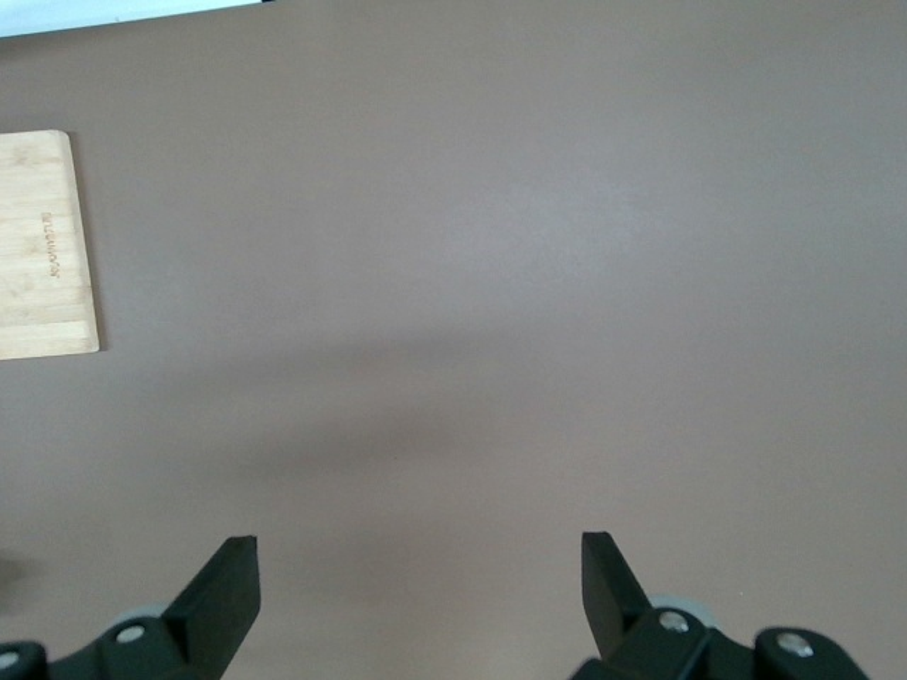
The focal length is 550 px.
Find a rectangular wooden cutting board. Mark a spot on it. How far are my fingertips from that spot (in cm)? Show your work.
Where the fingertips would meet: pixel (421, 541), depth ≈ 16.4 cm
Rectangular wooden cutting board: pixel (46, 282), depth ≈ 58.9 cm
Ahead = object depth - fingertip depth = 58.9 - 16.4 = 42.5 cm
Right of the fingertips ≈ -43.5 cm
Down from the fingertips ≈ -12.4 cm
Straight-line distance = √(ahead² + right² + down²) = √(42.5² + (-43.5)² + (-12.4)²) = 62.1 cm
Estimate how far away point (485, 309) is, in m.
0.59
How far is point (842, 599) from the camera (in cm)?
61.6
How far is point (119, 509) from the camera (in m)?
0.63
